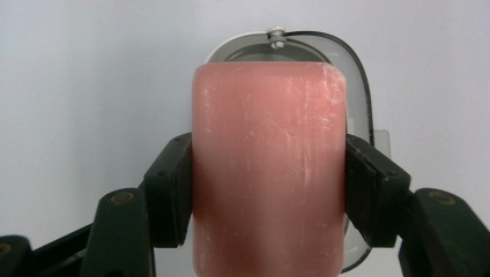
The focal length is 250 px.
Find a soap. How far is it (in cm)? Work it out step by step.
Pixel: (269, 104)
Endpoints: (193, 169), (343, 169)
Size in the image = 343 − 193 = 150 px
True size ≈ 5.1 cm
Distance = focal length × true size / size in the image = 250 × 5.1 / 150 = 8.5 cm
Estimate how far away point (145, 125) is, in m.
0.171
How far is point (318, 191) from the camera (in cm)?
8.2
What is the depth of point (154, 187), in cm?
6.7
